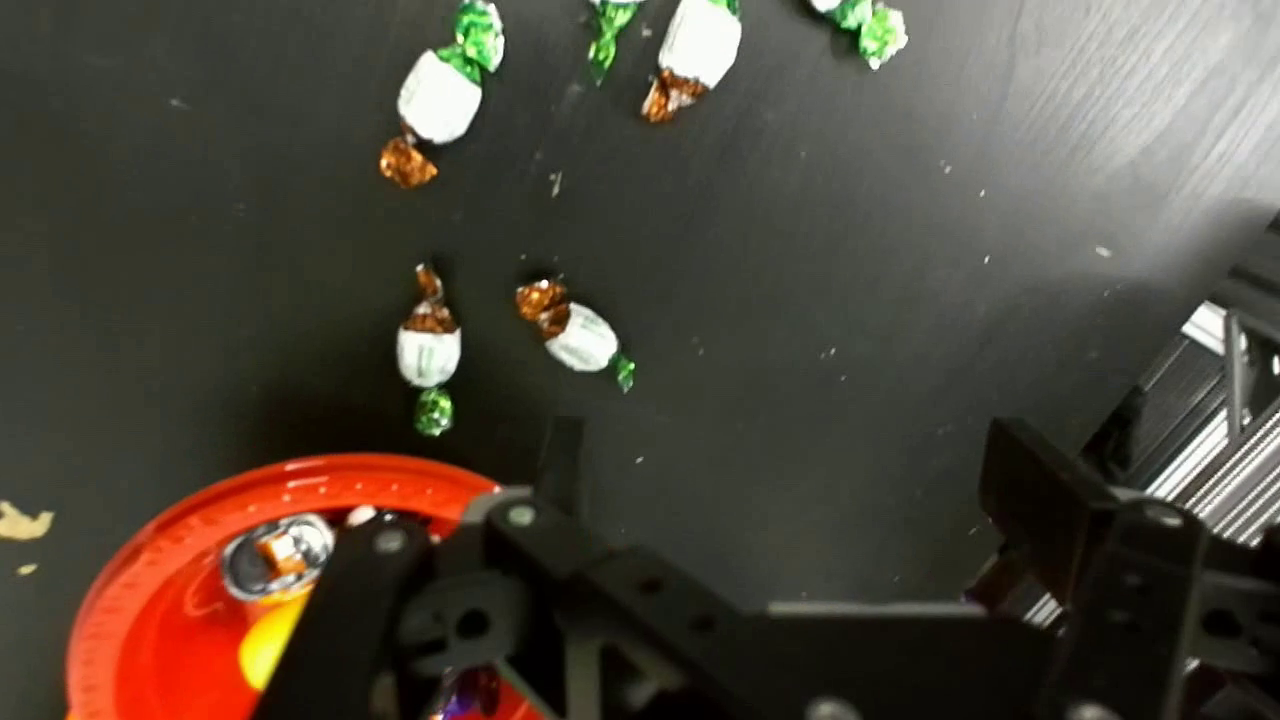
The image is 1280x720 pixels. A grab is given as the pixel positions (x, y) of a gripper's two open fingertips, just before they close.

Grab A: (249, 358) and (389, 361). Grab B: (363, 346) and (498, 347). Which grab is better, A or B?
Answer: B

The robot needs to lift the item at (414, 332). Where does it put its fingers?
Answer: [[369, 324], [488, 324]]

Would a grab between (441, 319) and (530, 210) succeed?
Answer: No

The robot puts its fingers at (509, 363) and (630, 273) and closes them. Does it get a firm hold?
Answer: Yes

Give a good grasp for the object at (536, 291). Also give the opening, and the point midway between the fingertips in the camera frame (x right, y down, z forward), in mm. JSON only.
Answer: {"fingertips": [[522, 352], [610, 280]], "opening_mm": 43, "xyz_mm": [-29, -16, 268]}

